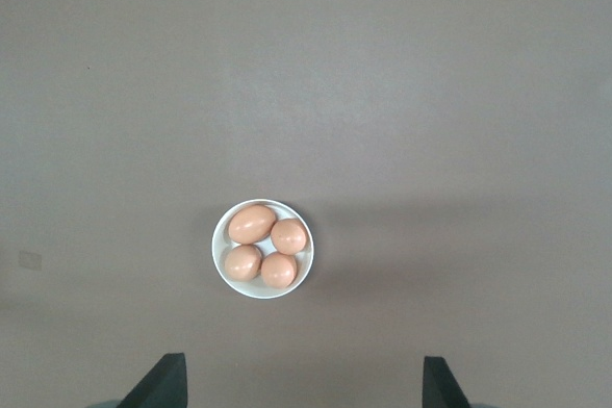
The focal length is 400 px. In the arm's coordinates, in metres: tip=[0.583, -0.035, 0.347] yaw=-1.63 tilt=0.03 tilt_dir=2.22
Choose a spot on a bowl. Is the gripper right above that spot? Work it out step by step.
Bowl: at (261, 249)
Going straight down, the gripper lands at: (331, 228)
Error right in the image ≈ -0.086 m
Error up in the image ≈ -0.022 m
Image right, in the arm's axes = (cos(yaw), sin(yaw)) = (cos(-1.63), sin(-1.63)) = (-0.059, -0.998)
Image up, in the arm's axes = (-sin(yaw), cos(yaw)) = (0.998, -0.059)
Move = error right × image right + error up × image up = -0.086 × (-0.059, -0.998) + (-0.022) × (0.998, -0.059) = (-0.017, 0.087) m
New position = tip + move = (0.583, -0.035) + (-0.017, 0.087) = (0.566, 0.052) m
Length of the move = √((-0.017)² + 0.087²) = 0.089 m
Lined up (within 0.02 m)? 0.089 ≥ 0.02, so no
